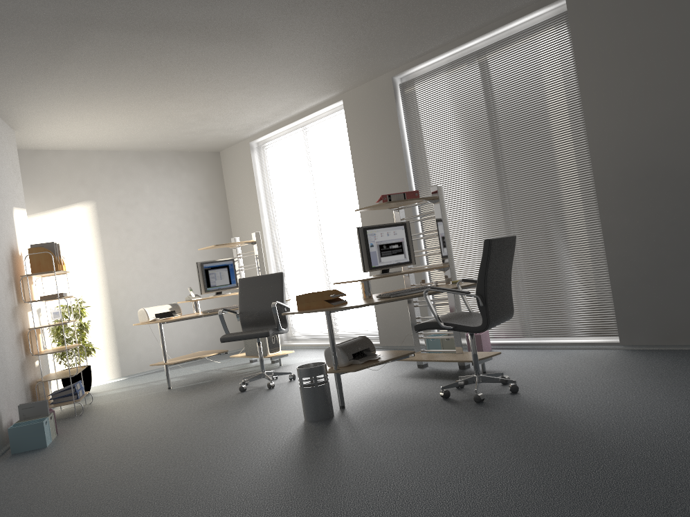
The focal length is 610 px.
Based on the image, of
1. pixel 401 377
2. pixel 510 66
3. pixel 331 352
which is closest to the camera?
pixel 331 352

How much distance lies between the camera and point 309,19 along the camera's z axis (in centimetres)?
486

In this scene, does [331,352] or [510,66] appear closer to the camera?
[331,352]

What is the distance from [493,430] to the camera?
3347 mm

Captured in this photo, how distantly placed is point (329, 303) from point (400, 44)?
2752mm

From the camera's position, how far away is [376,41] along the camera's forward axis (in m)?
5.58

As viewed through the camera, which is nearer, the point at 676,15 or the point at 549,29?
the point at 676,15

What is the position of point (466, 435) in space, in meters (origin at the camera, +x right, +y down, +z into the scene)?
(0.66, 0.97, 3.34)

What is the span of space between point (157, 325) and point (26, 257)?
2.29 metres

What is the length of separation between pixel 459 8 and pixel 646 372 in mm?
3208

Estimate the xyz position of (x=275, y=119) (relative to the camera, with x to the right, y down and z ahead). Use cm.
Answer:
(-89, -177, 781)

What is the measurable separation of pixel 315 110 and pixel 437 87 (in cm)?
185

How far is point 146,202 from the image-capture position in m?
8.37

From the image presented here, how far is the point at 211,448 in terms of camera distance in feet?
12.7

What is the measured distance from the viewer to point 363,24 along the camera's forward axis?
5144 mm

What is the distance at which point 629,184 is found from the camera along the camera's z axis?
4829 mm

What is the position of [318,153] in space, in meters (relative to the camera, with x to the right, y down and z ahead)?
(-0.35, -1.34, 7.85)

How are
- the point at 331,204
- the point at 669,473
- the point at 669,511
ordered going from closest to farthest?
the point at 669,511 → the point at 669,473 → the point at 331,204

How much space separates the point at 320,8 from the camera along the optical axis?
4.70 m

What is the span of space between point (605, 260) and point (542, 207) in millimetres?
725

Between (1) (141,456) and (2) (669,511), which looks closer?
(2) (669,511)

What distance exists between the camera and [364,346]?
4.71 metres

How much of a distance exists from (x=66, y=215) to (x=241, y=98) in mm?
2805
